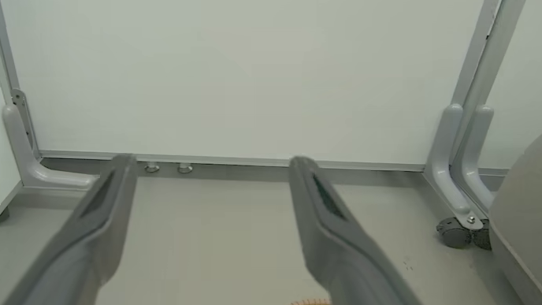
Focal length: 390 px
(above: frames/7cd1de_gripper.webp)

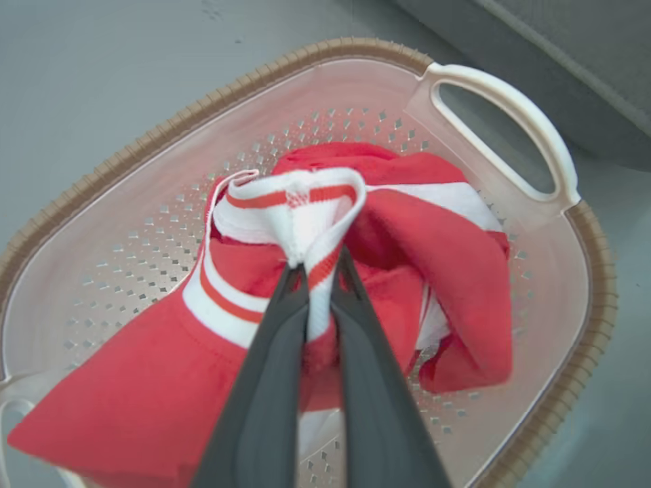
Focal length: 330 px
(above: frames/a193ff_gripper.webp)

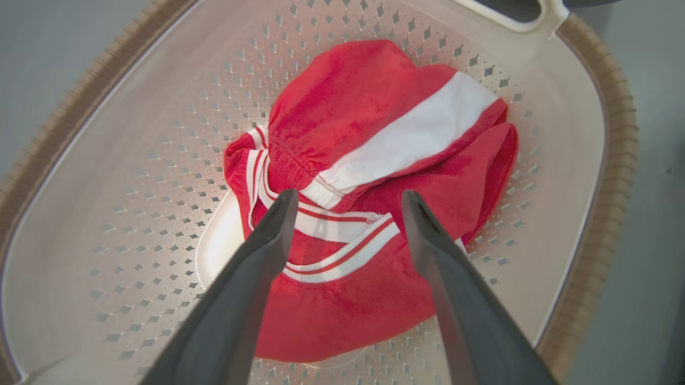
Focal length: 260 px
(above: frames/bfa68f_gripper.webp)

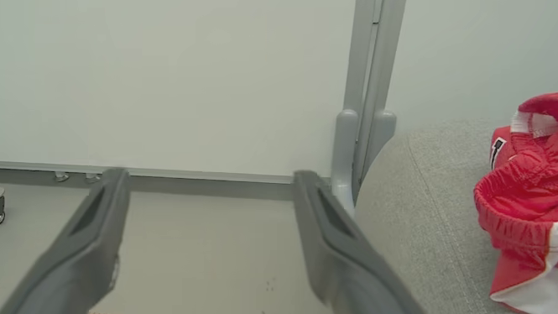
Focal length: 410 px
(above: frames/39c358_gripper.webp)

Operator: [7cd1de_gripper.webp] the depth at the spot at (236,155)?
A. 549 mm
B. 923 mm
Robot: B.
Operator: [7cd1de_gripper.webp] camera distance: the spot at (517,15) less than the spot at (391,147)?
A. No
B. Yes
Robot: B.
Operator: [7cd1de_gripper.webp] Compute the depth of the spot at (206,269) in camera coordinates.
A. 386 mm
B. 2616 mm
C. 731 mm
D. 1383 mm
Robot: C.
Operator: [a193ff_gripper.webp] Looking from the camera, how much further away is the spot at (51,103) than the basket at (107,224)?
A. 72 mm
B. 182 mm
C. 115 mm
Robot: B.
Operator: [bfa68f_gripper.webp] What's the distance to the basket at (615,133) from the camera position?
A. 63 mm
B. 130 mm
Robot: B.
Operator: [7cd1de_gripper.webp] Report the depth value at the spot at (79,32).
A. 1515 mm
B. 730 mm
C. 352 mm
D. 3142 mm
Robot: B.
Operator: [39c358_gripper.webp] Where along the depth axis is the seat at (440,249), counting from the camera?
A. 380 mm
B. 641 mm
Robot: A.
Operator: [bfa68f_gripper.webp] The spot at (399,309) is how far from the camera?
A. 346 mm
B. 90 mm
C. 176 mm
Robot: C.
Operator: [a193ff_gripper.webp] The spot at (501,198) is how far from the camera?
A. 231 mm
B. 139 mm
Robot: A.
